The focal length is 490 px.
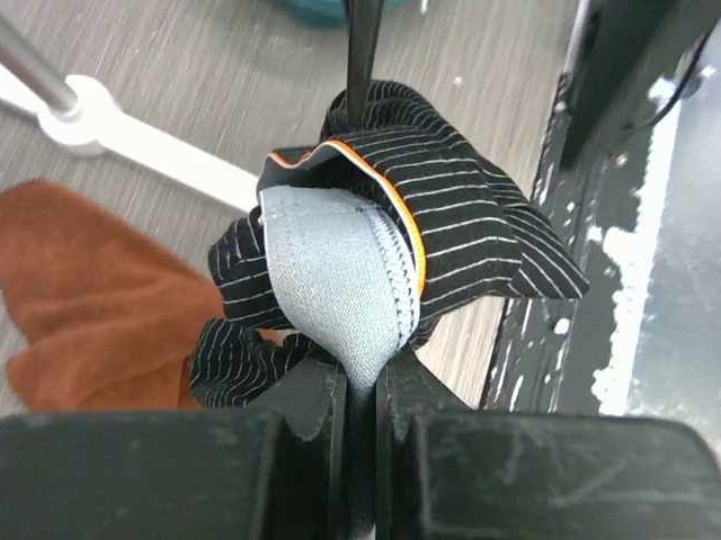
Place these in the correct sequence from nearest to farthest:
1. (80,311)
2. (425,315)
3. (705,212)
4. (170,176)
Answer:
1. (425,315)
2. (80,311)
3. (170,176)
4. (705,212)

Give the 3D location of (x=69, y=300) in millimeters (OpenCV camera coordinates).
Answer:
(-221, 24, 369)

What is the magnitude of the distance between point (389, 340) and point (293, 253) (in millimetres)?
28

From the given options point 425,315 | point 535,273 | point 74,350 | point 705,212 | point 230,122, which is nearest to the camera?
point 425,315

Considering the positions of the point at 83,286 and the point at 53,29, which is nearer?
the point at 83,286

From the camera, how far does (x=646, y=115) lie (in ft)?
1.591

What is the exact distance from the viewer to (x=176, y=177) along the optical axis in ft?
1.296

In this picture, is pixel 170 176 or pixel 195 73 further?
pixel 195 73

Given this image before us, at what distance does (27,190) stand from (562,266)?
0.410m

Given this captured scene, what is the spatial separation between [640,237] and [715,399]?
16.4 cm

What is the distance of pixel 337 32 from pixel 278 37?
5.5cm

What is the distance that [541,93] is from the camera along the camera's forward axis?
0.476 metres

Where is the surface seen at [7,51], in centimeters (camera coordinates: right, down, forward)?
(-21.2, -13.2, 29.3)

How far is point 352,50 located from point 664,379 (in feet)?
1.429

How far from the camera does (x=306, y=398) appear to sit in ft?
0.279

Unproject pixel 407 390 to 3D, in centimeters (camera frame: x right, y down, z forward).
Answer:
(0.9, 2.2, 8.8)

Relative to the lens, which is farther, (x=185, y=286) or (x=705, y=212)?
(x=705, y=212)

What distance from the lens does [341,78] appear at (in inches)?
17.73

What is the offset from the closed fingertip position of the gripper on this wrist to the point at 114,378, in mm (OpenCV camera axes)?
(-166, 55, 181)

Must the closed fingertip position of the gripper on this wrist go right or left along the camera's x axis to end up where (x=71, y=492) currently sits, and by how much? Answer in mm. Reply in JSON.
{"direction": "left", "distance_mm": 18}

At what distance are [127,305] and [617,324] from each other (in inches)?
16.38

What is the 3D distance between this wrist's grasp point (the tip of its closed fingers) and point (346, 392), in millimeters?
58

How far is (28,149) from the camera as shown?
1.318 ft

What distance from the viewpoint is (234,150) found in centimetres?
42.6

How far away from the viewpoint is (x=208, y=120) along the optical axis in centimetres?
42.6

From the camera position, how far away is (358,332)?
0.331ft

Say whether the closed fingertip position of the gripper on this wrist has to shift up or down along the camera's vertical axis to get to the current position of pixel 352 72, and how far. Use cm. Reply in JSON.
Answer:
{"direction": "up", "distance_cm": 8.3}
